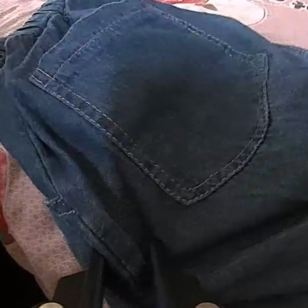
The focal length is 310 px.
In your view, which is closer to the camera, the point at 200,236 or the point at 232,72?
the point at 200,236

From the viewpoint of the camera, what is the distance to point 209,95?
133mm

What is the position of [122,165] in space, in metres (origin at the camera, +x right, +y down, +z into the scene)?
(-0.012, 0.005, 0.119)

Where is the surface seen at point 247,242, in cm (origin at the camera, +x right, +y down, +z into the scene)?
(3.6, 3.2, 10.8)

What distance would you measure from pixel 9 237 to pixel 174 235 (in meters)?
0.128

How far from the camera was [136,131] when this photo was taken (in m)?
0.123

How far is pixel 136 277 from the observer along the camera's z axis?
0.333ft

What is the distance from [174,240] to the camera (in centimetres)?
11.0

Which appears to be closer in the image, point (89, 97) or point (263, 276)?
point (263, 276)

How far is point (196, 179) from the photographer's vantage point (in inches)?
4.61

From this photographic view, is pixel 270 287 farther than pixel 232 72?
No

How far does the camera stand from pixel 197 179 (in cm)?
11.7

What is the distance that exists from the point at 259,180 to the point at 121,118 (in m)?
0.060

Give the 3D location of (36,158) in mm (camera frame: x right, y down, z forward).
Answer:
(-49, 1, 123)

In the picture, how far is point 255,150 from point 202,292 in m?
0.061

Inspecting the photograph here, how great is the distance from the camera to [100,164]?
0.118 m

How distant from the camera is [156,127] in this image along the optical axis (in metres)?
0.126

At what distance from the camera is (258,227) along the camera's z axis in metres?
0.109

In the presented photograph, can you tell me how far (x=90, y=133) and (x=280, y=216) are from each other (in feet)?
0.266

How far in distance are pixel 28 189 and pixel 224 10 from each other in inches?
9.27

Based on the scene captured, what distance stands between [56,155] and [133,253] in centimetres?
5.0
